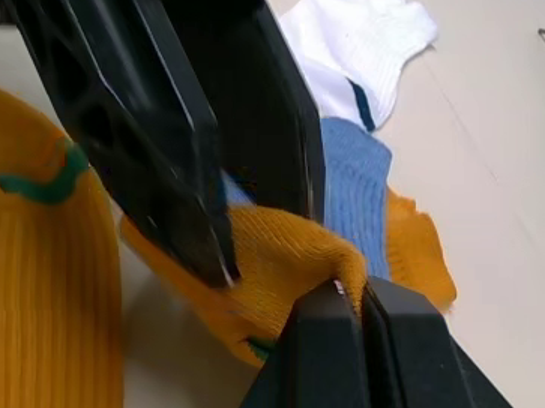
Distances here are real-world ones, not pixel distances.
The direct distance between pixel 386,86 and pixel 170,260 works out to 26 cm.
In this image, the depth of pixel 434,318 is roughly 8 cm.
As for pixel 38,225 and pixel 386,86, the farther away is pixel 386,86.
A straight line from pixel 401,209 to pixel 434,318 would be 18 cm long.
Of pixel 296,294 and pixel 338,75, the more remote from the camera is pixel 338,75.
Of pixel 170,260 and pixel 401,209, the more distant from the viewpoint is pixel 401,209.
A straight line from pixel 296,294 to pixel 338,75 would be 23 cm long.
